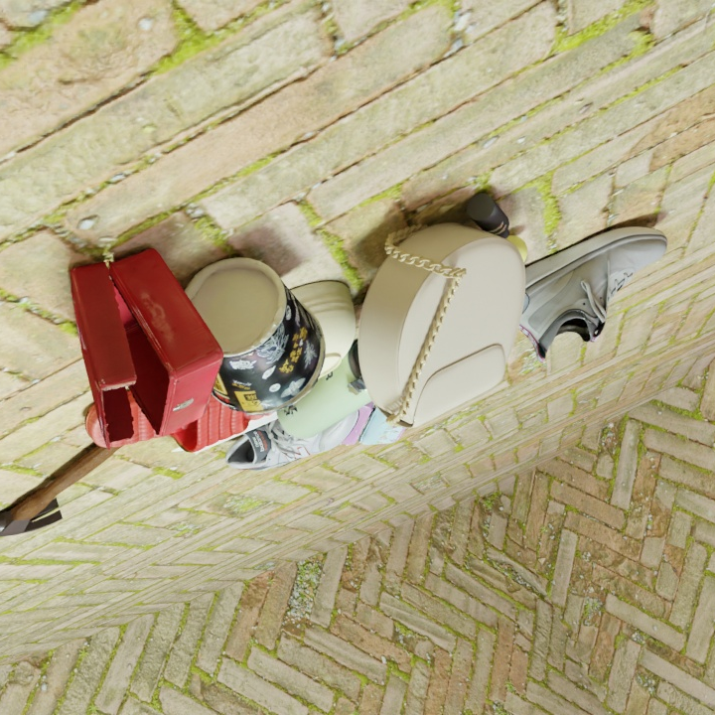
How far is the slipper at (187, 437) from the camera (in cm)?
110.7
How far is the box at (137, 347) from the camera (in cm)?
82.0
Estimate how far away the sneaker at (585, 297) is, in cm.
126.7
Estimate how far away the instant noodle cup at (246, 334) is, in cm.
88.7
